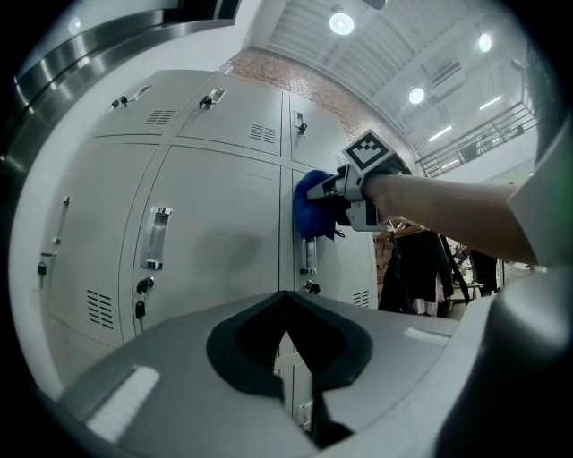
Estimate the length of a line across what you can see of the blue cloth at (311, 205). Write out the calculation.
True size ≈ 8.4 cm
Edge pixels: (294, 205), (334, 205)
Apparent size = 334 - 294 = 40 px
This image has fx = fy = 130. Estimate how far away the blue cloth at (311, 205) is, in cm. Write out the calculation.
Distance from the camera = focal length · true size / apparent size = 130 · 8.4 / 40 = 27.3 cm
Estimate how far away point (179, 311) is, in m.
0.163
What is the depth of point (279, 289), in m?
0.241
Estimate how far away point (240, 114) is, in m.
0.312
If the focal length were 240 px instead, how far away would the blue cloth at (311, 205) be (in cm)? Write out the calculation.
Distance from the camera = focal length · true size / apparent size = 240 · 8.4 / 40 = 50.4 cm
